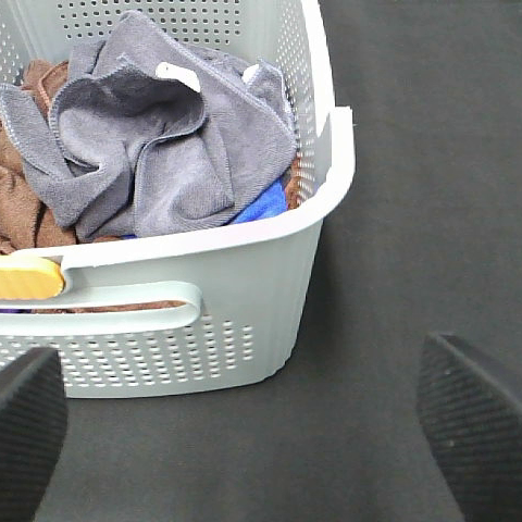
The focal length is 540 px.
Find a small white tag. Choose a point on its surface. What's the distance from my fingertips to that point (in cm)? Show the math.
Where the fingertips would meet: at (235, 378), depth ~ 12.1 cm
Small white tag: at (166, 71), depth ~ 37.1 cm
Forward = object depth - fingertip depth = 37.1 - 12.1 = 25.0 cm
Right of the fingertips ~ -4.8 cm
Down from the fingertips ~ -14.6 cm
Straight-line distance = sqrt(forward**2 + right**2 + down**2) = sqrt(25.0**2 + (-4.8)**2 + (-14.6)**2) = 29.3 cm
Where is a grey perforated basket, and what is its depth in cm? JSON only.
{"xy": [239, 276], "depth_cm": 23.6}
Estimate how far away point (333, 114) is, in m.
0.25
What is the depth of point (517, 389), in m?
0.09
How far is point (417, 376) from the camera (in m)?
0.37
